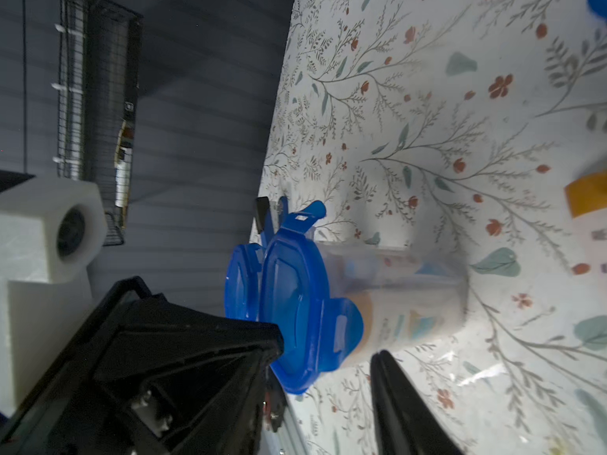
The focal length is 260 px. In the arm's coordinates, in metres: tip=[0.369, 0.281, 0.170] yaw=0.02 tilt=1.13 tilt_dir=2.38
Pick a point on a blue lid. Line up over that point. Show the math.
Blue lid: pixel (319, 321)
Spot straight below the gripper: (520, 326)
Offset right in the image ~ -0.029 m
Offset up in the image ~ 0.010 m
Image right, in the arm's axes = (cos(yaw), sin(yaw)) = (cos(0.02), sin(0.02)) = (1.000, 0.020)
Image up, in the arm's axes = (-sin(yaw), cos(yaw)) = (-0.020, 1.000)
Move = offset right * image right + offset up * image up = -0.029 * (1.000, 0.020) + 0.010 * (-0.020, 1.000) = (-0.029, 0.009) m
New position = tip + move = (0.369, 0.281) + (-0.029, 0.009) = (0.340, 0.290) m
Length of the move = sqrt((-0.029)**2 + 0.009**2) = 0.030 m
Lined up before the move (within 0.02 m)? 0.030 >= 0.02, so no
